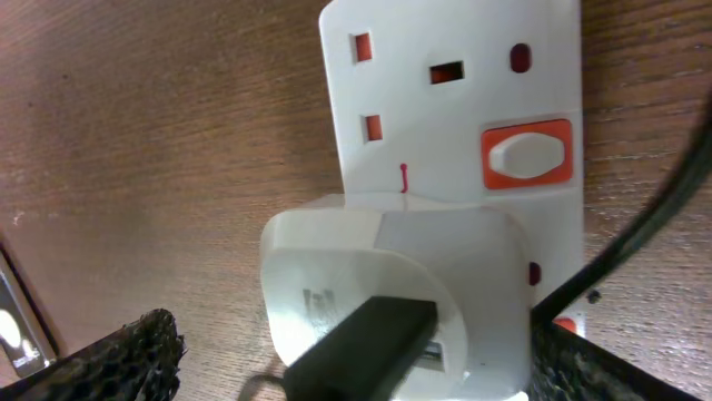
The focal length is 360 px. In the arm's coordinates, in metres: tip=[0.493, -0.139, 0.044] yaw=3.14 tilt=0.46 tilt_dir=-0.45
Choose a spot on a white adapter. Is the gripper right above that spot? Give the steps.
White adapter: at (453, 221)
Spot straight below the gripper: (406, 262)
Offset right in the image ~ 0.024 m
Offset up in the image ~ 0.034 m
Image right, in the arm's axes = (cos(yaw), sin(yaw)) = (cos(3.14), sin(3.14)) = (-1.000, 0.002)
Image up, in the arm's axes = (-sin(yaw), cos(yaw)) = (-0.002, -1.000)
Move = offset right * image right + offset up * image up = 0.024 * (-1.000, 0.002) + 0.034 * (-0.002, -1.000) = (-0.024, -0.034) m
Goal = tip + move = (0.493, -0.139) + (-0.024, -0.034) = (0.469, -0.173) m
Length of the move = sqrt((-0.024)**2 + (-0.034)**2) = 0.042 m
Lined up (within 0.02 m)? 0.042 >= 0.02, so no
